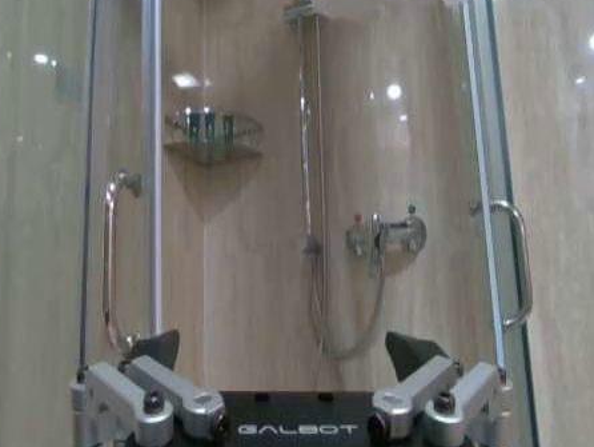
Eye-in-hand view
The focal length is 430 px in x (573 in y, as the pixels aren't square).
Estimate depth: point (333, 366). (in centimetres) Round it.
Somewhere near 115 cm.

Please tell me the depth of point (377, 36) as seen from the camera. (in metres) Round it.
The depth is 1.21 m.

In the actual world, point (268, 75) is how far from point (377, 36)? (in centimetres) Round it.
Somewhere around 33 cm.

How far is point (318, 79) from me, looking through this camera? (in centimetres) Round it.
125 cm or so.

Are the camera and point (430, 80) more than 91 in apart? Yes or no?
No.

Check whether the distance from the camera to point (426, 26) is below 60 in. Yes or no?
Yes.

